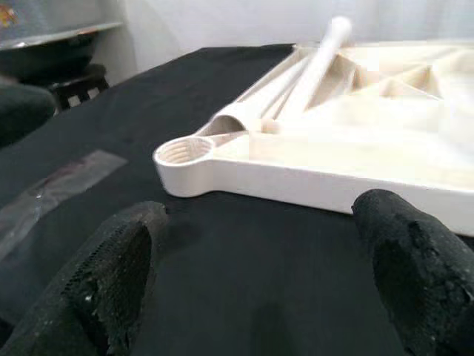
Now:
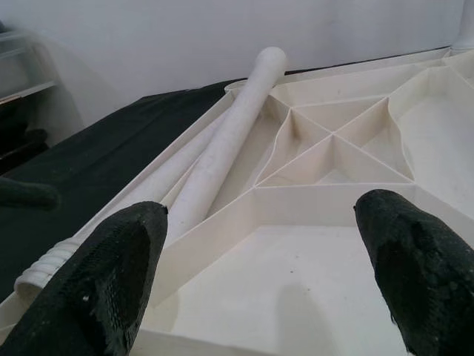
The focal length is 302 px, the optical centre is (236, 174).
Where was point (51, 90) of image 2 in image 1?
[114, 30]
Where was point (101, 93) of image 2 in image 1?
[163, 38]
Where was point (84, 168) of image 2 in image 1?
[176, 91]
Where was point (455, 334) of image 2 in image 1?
on the gripper
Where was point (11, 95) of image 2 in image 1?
[86, 28]
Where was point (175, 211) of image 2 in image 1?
[289, 109]
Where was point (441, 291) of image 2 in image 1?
on the gripper
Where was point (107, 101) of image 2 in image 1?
[167, 47]
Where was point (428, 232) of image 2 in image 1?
on the gripper
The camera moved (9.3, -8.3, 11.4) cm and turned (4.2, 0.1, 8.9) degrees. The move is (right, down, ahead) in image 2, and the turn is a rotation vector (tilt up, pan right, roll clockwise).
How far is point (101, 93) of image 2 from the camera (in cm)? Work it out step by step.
Match in image 1: (163, 38)
Lens distortion: small
Without the rotation = (163, 38) rotated by (-4.2, -0.1, -8.9) degrees = (147, 76)
Shift in x = 147 - 101 = 46 px
Pixels from centre = 147 - 236 = -89 px
Depth = (focal length × move right - pixels from centre × move ahead) / shift = (302 × 9.3 - (-89) × 11.4) / 46 = (2808.6 - (-1014.6)) / 46 = 3823.2 / 46 = 83.1 cm
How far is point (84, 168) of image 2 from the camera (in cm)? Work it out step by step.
Match in image 1: (176, 91)
Lens distortion: small
Without the rotation = (176, 91) rotated by (-4.2, -0.1, -8.9) degrees = (166, 124)
Shift in x = 166 - 84 = 82 px
Pixels from centre = 166 - 236 = -70 px
Depth = (focal length × move right - pixels from centre × move ahead) / shift = (302 × 9.3 - (-70) × 11.4) / 82 = (2808.6 - (-798)) / 82 = 3606.6 / 82 = 44.0 cm
